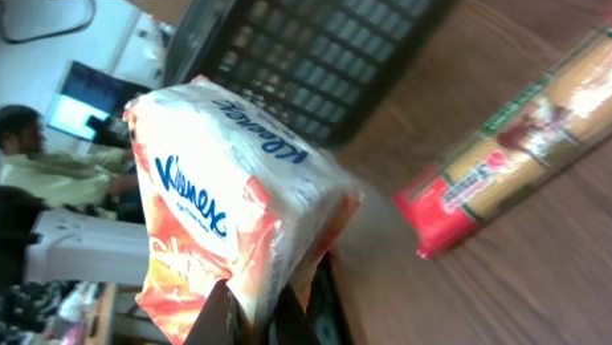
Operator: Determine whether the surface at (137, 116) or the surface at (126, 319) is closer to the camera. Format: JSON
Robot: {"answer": "surface at (137, 116)"}
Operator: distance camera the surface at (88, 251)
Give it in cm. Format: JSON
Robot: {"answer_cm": 40.2}
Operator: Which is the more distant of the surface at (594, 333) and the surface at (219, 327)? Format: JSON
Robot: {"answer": "surface at (594, 333)"}
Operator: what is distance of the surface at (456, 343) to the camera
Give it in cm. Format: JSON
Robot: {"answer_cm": 41.4}
